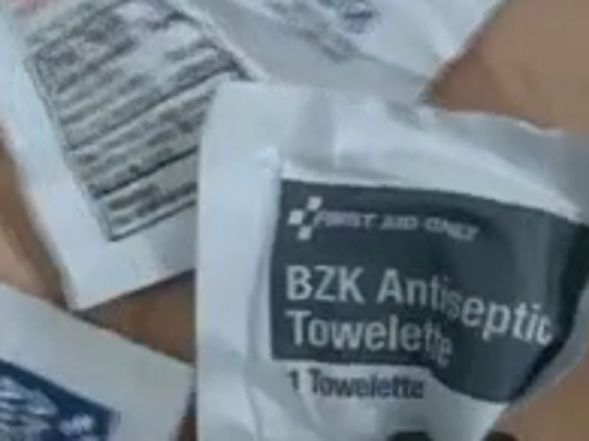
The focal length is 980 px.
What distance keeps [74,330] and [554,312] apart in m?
0.049

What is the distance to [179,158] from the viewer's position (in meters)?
0.099

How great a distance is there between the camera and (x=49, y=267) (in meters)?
0.105

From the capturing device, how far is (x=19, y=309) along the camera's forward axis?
0.105m

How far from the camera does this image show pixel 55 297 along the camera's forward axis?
10.6 centimetres

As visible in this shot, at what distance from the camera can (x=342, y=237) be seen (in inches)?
3.78

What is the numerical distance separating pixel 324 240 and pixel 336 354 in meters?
0.011

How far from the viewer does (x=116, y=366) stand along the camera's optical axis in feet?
0.335

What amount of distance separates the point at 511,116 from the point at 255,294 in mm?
30

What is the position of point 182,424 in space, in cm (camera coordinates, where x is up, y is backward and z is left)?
(-2.1, -10.2, 1.1)

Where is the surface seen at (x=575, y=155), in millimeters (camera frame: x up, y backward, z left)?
(6, -92, -27)

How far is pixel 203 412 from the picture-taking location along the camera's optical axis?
0.327ft

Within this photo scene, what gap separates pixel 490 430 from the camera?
9.5cm

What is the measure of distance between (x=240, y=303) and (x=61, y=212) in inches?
0.83

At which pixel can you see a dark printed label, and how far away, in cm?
[412,318], 9.5 cm
